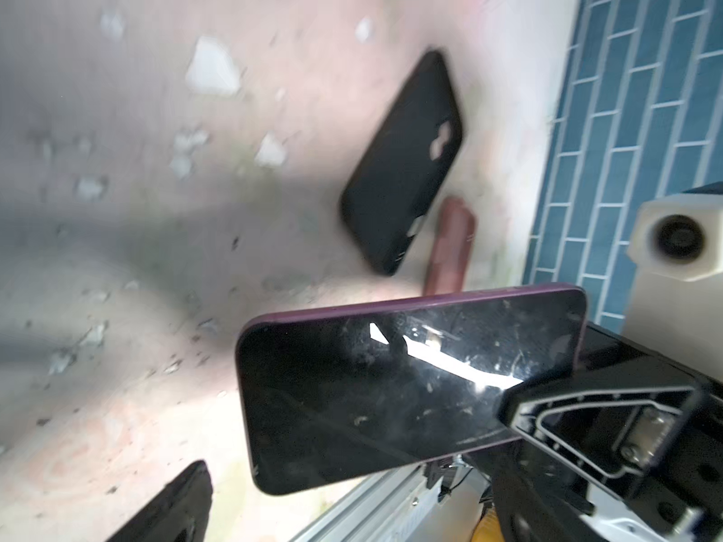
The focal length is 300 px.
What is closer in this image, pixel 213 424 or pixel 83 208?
pixel 83 208

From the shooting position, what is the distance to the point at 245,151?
0.138 meters

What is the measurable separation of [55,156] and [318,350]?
9.8 centimetres

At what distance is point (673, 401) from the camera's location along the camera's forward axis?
0.120 metres

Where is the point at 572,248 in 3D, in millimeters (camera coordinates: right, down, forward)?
(424, -39, 633)

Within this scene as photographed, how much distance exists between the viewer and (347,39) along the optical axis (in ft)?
0.580

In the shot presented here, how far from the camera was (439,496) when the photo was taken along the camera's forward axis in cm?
42.4

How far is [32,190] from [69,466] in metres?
0.089

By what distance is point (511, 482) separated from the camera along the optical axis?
0.079m

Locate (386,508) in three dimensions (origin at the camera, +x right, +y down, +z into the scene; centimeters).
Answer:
(2.6, 23.3, 30.2)

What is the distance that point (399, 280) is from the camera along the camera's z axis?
257mm

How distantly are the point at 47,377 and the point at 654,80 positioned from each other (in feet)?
2.752

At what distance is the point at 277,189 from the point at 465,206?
0.769 feet

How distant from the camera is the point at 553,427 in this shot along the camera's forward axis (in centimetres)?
12.5

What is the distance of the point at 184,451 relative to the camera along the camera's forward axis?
0.132m

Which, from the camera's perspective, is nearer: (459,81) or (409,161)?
(409,161)

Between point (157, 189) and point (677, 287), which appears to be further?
point (677, 287)
